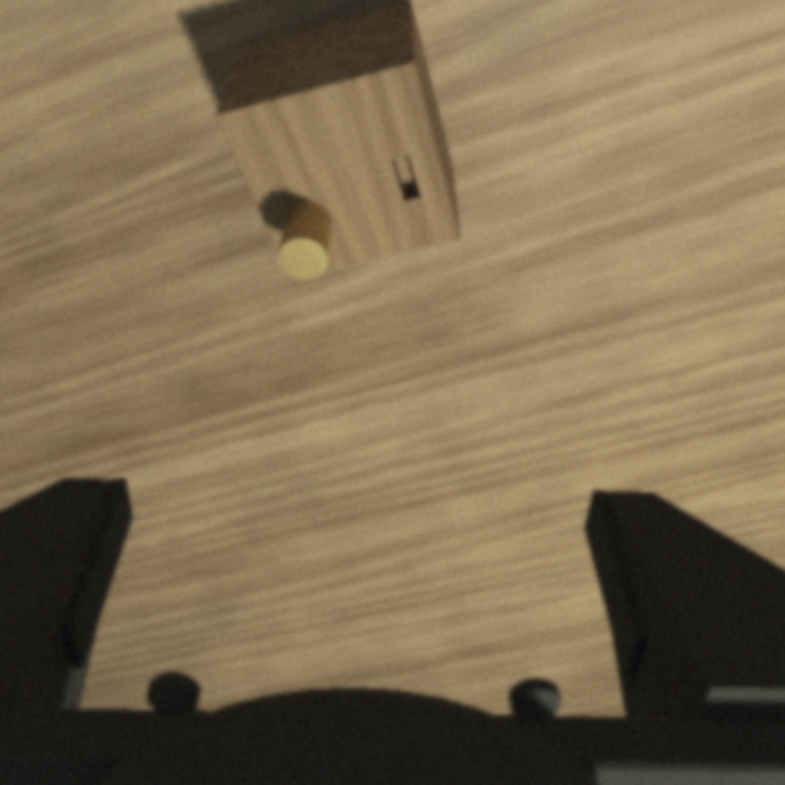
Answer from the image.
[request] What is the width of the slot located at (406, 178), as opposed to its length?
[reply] 0.6 centimeters
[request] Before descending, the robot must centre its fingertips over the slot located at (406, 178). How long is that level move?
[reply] 3.7 centimeters
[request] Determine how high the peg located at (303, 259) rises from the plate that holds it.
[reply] 2.2 centimeters
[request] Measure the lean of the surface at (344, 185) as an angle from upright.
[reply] 90 degrees
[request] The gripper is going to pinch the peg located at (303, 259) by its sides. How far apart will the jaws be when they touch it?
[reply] 1.6 centimeters
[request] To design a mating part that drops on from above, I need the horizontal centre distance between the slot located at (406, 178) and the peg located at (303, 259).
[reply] 3.7 centimeters
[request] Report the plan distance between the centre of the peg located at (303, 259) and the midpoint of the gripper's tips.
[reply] 5.7 centimeters
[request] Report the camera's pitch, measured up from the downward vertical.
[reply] 44 degrees
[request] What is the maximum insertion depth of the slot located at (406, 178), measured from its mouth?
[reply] 0.9 centimeters
